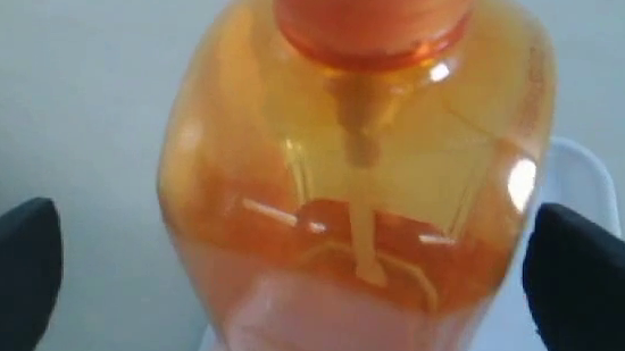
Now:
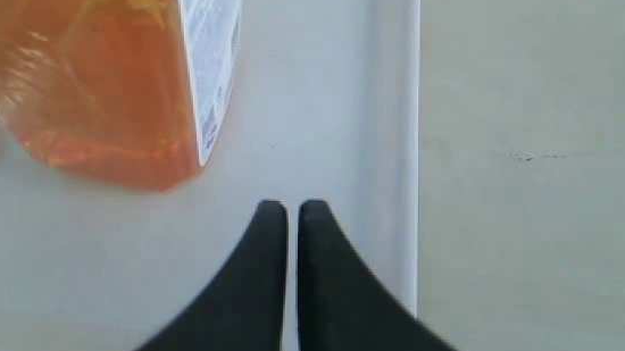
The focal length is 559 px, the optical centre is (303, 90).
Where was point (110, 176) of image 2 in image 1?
out of view
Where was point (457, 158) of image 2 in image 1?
out of view
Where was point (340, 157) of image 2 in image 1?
out of view
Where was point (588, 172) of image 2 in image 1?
out of view
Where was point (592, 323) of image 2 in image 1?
out of view
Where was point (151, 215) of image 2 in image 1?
out of view
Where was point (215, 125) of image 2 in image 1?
out of view
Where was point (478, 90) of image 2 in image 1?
out of view
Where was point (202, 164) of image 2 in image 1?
out of view
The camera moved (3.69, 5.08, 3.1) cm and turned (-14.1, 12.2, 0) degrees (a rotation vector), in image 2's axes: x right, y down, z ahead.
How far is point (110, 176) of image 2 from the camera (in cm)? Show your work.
Same point in image 1: out of view, so can't triangulate
Depth by eye ≈ 23.3 cm
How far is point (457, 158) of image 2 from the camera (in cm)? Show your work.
Same point in image 1: out of view, so can't triangulate
Depth by eye ≈ 26.5 cm
